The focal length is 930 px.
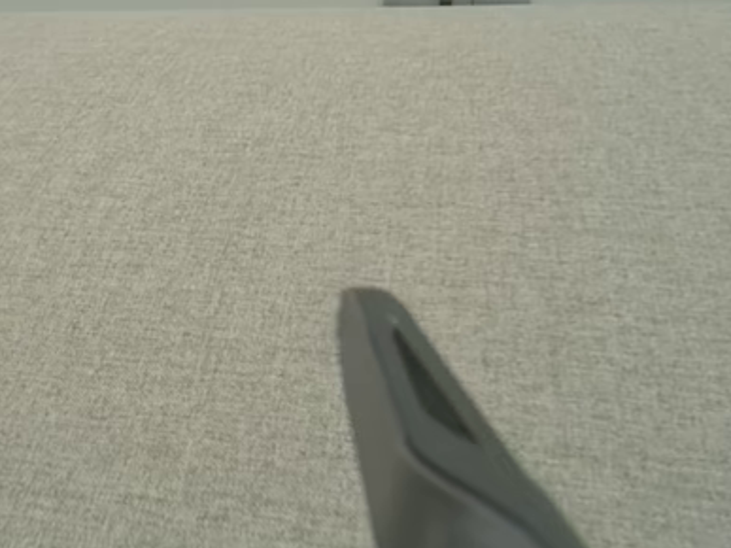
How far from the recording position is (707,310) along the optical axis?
0.243 m

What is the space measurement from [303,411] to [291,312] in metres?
0.032

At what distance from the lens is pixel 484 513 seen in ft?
0.271

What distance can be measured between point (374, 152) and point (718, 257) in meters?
0.096

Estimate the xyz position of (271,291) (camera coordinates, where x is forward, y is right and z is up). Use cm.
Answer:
(24.3, -2.4, -0.5)

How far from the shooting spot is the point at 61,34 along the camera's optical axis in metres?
0.390

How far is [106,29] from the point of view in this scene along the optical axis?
1.287 feet

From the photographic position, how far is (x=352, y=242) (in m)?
0.259

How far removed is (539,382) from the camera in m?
0.223

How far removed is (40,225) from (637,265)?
0.160 m

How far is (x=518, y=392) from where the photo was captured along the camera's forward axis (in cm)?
22.0

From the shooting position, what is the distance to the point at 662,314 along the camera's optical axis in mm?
241

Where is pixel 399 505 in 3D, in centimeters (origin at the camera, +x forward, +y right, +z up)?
(8.9, 0.3, -2.1)

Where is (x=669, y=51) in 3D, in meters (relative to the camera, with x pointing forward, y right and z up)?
(0.365, 0.104, 0.079)

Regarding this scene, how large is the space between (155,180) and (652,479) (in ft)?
0.517

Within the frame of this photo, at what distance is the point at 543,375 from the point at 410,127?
11.4 cm

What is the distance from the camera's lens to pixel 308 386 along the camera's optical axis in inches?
8.59

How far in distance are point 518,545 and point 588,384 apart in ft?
0.484
